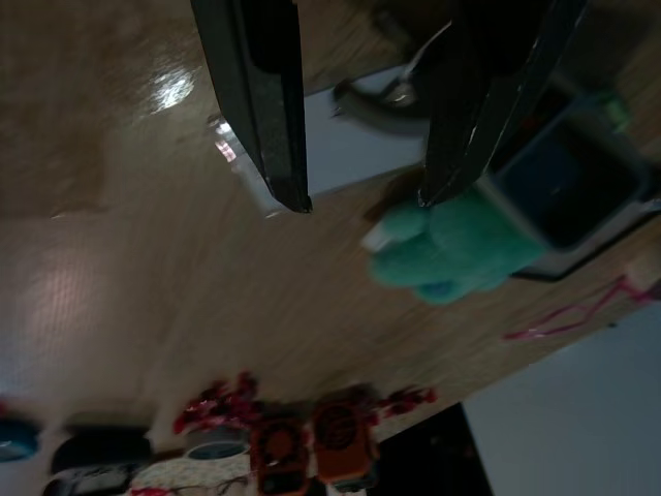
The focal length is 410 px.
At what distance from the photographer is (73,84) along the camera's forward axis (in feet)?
0.478

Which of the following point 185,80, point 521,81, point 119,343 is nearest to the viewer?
point 521,81

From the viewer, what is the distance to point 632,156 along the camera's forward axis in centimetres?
16.1

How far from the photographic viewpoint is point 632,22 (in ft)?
0.530

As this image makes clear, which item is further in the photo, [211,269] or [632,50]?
[211,269]

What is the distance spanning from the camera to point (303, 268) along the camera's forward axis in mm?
259

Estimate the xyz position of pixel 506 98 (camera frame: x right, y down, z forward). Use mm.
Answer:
(29, -26, 69)

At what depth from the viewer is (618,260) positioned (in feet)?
1.065

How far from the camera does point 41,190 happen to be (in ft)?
0.592

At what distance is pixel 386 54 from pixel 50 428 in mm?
476

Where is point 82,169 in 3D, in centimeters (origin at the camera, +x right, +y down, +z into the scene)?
(-10.8, -3.6, 17.5)

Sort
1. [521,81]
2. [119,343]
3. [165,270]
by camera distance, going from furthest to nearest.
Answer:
[119,343], [165,270], [521,81]

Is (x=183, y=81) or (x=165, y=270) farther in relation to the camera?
(x=165, y=270)

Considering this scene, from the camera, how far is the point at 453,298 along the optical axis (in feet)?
0.769

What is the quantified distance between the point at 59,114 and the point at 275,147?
0.413 ft

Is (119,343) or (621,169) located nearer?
(621,169)

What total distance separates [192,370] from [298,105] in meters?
0.333

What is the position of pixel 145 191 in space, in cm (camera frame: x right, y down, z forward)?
(-8.7, -2.9, 19.0)

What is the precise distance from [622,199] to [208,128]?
0.169m

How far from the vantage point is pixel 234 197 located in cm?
20.2

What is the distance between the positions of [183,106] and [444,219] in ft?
0.406

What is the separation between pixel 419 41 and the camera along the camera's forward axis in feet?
0.494

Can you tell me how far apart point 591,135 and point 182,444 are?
0.561 meters
